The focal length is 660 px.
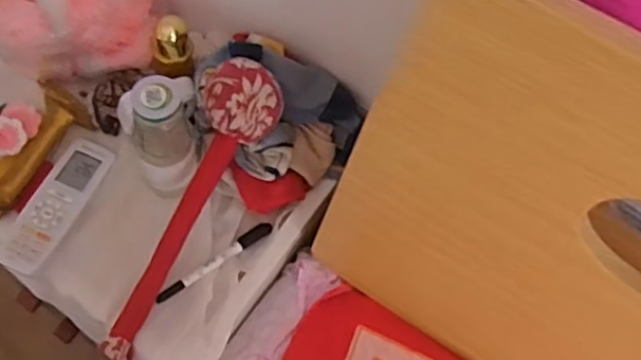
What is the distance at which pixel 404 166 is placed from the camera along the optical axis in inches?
19.55

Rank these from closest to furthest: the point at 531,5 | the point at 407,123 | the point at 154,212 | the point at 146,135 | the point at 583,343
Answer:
1. the point at 531,5
2. the point at 407,123
3. the point at 583,343
4. the point at 146,135
5. the point at 154,212

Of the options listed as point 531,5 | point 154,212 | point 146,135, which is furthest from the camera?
point 154,212

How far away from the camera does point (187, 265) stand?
67.5 cm

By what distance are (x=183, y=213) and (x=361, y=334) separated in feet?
0.694

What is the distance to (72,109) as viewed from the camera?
69.7 centimetres

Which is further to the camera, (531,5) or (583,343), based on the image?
(583,343)

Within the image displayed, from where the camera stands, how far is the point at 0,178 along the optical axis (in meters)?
0.671

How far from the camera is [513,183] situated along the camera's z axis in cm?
45.1

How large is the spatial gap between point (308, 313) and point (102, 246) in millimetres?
226

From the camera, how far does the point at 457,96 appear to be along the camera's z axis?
1.368ft

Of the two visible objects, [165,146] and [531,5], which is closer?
[531,5]

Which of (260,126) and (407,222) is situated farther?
(260,126)

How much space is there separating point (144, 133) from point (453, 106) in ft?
1.014

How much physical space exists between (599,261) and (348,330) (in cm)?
27.0

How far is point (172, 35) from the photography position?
68.2cm

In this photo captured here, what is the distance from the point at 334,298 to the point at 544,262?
249 millimetres

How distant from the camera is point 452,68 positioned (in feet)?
1.318

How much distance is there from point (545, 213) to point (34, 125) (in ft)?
1.777

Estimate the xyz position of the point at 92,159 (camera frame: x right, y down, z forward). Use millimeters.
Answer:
(-253, -23, 705)

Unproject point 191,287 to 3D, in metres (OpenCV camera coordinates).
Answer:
(-0.132, 0.109, 0.660)

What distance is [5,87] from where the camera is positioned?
729 millimetres

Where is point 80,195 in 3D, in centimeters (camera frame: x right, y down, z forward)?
(-25.8, 1.7, 68.4)
